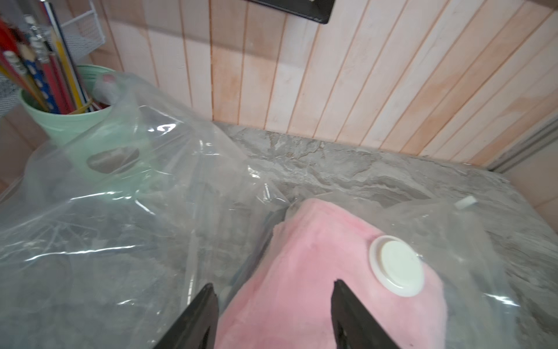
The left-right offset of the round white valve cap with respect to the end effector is 12 centimeters to the right.
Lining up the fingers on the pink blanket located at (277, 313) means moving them 0 centimeters to the right and 8 centimeters down.
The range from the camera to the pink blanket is 16 centimeters.
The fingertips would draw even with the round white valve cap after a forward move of 7 centimeters.
